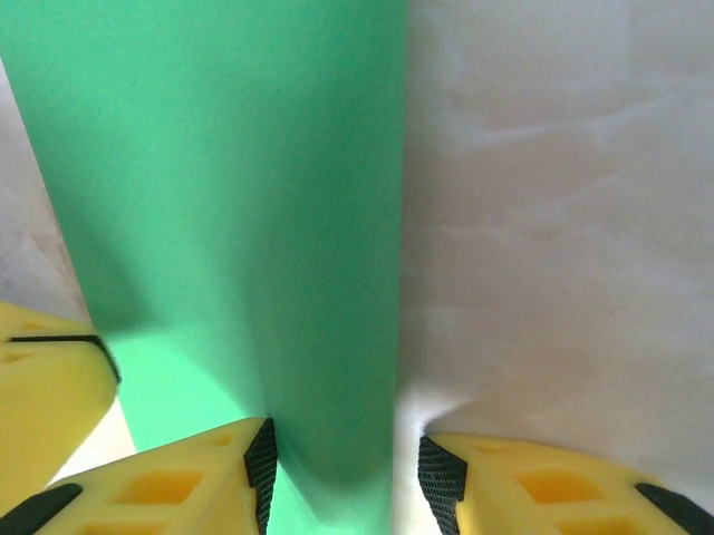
Operator: Under 0.032 meters from the camera, pixel (30, 454)? True or false?
Robot: false
Operator: What's the distance to pixel (59, 135) from the camera position in m? Round it.
Robot: 0.09
Operator: What's the spatial distance between pixel (66, 110) and pixel (283, 470) in m? Round it.
Robot: 0.09
Operator: is the camera less than 0.3 meters away from pixel (105, 428)
True or false?
Robot: true
Operator: Give the depth of pixel (283, 470) relative to the camera. Give it in m. Round it.
Robot: 0.10
Operator: How far does the camera sit from pixel (46, 477) in m? Round it.
Robot: 0.08
Operator: Depth reading at pixel (48, 167) in m? Round it.
Robot: 0.09
Operator: How far away does pixel (66, 110) sit from the point where this was shot in m? Round it.
Robot: 0.08
